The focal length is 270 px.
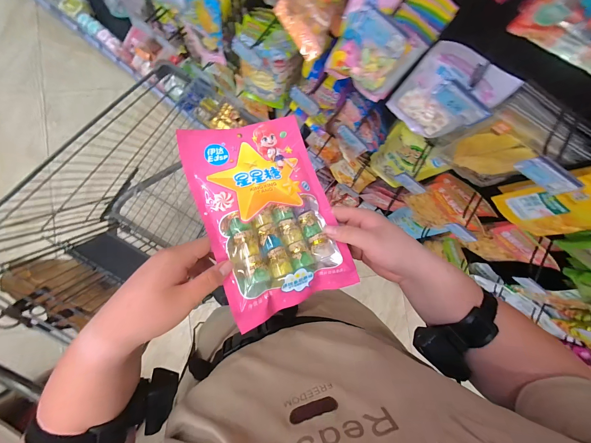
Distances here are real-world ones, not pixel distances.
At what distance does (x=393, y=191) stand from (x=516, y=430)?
0.928m

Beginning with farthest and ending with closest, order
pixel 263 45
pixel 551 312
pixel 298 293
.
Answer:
pixel 551 312
pixel 263 45
pixel 298 293

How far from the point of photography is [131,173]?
0.955 m

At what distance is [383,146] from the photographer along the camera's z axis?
866 millimetres

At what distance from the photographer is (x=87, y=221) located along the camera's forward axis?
906 mm

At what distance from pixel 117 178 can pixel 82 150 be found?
209 millimetres

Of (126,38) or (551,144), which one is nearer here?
(551,144)

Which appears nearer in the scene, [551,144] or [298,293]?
[298,293]

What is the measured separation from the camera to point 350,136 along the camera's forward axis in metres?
0.667

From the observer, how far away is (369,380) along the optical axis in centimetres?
24.7

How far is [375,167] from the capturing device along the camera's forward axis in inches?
37.83

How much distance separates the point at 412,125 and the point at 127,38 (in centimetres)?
135.3

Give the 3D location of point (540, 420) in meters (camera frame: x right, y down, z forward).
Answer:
(0.224, 0.182, 0.242)

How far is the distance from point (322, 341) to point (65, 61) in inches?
73.60

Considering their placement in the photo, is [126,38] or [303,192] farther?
[126,38]

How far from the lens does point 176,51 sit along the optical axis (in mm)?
1146

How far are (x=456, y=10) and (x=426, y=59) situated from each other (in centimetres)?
7.8

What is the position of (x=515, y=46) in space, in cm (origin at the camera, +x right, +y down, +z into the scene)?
(38.2, -30.4, 46.1)

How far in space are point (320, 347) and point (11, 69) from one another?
1964 mm

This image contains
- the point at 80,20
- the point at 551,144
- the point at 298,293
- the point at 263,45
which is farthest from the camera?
the point at 80,20

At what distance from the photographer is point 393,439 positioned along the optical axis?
192 mm

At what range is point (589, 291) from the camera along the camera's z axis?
0.709 m

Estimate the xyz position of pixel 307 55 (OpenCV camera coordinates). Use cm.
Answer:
(2.8, -39.3, 63.0)
